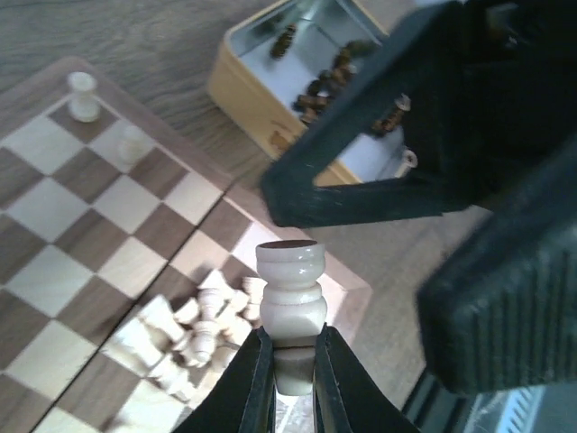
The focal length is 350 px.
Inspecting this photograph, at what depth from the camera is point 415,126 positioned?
11.7 cm

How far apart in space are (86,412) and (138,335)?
0.046m

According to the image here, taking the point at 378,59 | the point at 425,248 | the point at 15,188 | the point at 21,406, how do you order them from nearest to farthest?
1. the point at 378,59
2. the point at 21,406
3. the point at 15,188
4. the point at 425,248

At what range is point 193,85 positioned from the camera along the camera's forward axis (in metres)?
0.311

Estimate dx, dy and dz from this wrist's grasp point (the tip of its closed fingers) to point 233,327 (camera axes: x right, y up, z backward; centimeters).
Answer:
(-3.7, -3.2, -12.4)

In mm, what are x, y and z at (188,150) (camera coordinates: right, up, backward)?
(-76, 51, -259)

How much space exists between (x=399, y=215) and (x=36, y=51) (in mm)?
296

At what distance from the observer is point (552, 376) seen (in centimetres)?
4.7

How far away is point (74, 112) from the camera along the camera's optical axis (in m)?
0.228

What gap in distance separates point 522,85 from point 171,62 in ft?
0.951

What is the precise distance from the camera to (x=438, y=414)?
0.302 m

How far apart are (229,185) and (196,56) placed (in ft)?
0.475

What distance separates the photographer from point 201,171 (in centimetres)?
25.8

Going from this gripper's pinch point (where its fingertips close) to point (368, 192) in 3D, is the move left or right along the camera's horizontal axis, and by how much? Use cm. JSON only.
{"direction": "right", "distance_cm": 2.1}

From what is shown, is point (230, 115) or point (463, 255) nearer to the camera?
point (463, 255)

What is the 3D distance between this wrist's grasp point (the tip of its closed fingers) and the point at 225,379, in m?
0.033

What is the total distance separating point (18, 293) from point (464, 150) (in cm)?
22.4

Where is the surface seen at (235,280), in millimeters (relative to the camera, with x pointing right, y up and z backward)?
(-39, -42, -242)

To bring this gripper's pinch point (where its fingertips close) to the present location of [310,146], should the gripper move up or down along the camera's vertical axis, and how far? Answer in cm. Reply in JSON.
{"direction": "up", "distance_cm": 5.3}

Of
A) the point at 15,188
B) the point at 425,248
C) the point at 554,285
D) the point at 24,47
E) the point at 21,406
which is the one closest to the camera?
the point at 554,285

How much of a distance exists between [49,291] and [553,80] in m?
0.239

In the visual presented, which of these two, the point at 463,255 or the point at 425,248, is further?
the point at 425,248

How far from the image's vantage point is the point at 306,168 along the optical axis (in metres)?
0.091

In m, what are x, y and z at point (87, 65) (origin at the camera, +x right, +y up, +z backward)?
(-0.146, 0.109, -0.248)

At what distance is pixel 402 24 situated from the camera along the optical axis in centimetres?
10.4

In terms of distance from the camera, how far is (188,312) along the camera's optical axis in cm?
21.0

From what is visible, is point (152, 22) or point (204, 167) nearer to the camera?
point (204, 167)
